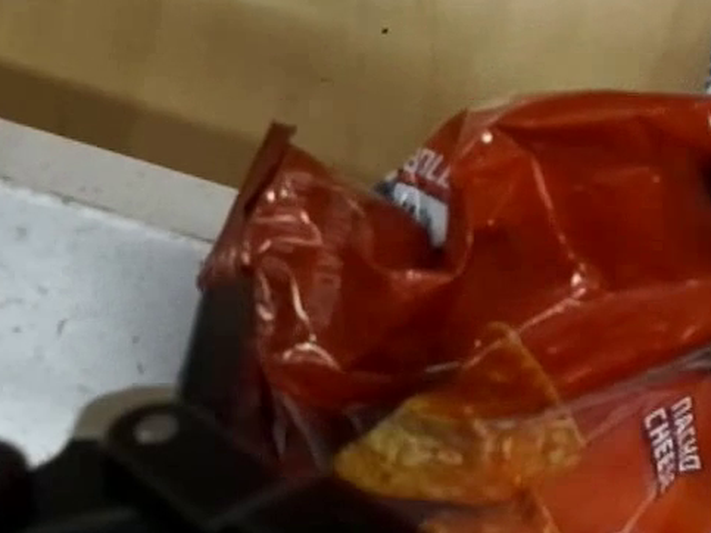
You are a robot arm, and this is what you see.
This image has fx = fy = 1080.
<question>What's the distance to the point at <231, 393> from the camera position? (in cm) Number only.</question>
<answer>12.8</answer>
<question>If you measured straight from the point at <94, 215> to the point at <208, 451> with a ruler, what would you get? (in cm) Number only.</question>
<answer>11.7</answer>
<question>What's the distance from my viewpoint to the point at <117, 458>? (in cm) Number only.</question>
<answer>11.2</answer>
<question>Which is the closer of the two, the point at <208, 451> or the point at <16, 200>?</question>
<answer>point at <208, 451></answer>
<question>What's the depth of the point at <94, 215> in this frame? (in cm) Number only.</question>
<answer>22.0</answer>
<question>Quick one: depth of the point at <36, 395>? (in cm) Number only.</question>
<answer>23.5</answer>
